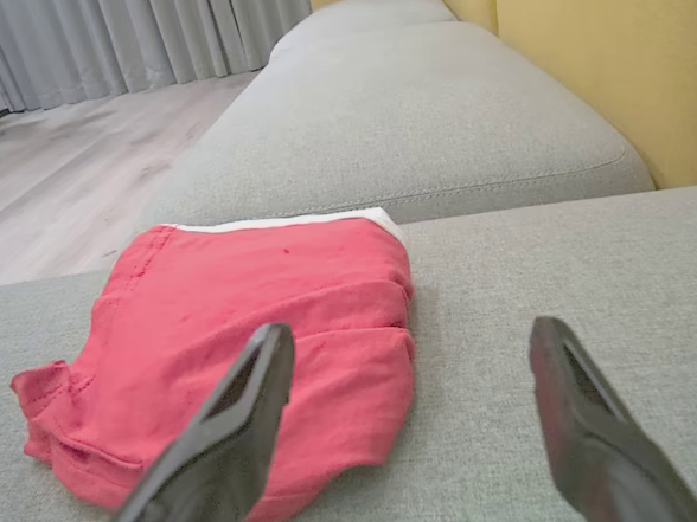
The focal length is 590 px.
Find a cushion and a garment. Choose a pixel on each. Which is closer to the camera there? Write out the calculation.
Cushion: pixel (405, 118), depth ≈ 68.0 cm
Garment: pixel (311, 272), depth ≈ 25.9 cm
Compare the depths: 25.9 < 68.0
Closer: garment
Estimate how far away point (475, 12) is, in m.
1.584
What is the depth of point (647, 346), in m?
0.249
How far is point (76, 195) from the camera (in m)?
1.870
